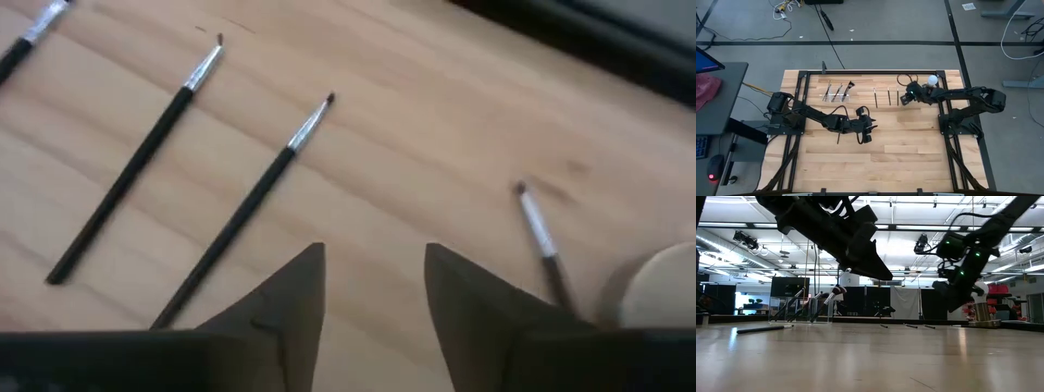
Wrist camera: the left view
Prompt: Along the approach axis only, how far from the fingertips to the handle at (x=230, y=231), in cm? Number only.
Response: 4

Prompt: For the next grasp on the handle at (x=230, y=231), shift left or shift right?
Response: left

